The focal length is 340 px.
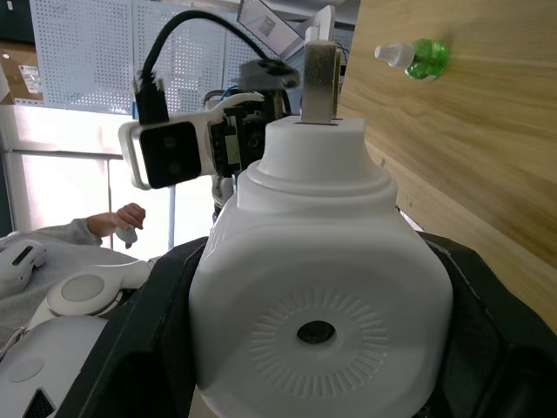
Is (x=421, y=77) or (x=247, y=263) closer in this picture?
(x=247, y=263)

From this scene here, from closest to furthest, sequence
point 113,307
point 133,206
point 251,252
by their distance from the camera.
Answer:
point 251,252 → point 113,307 → point 133,206

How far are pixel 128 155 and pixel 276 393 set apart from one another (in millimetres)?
184

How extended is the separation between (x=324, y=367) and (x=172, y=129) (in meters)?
0.18

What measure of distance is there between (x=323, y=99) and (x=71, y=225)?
112.6cm

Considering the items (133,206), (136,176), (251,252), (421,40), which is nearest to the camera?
(251,252)

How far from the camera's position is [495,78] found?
0.32 m

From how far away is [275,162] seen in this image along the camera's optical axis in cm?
7.3

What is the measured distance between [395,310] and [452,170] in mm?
346

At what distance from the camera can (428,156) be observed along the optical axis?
0.41 meters

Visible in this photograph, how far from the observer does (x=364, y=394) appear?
0.08 m

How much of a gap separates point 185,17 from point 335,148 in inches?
8.66

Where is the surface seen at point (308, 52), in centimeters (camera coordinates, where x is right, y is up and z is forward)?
(0.6, 3.2, 7.1)

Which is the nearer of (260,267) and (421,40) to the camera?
(260,267)

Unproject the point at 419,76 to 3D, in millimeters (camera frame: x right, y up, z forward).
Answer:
(167, 156, 401)

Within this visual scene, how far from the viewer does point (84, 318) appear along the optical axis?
27.6 centimetres

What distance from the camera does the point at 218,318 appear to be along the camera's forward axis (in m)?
0.07

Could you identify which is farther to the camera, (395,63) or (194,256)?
(395,63)

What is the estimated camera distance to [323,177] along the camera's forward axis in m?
0.07

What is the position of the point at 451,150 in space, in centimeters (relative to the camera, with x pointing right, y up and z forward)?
(18.8, 6.3, 36.9)

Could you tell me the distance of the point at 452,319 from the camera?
72 millimetres

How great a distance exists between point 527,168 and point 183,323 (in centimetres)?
31.3

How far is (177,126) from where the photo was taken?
219mm
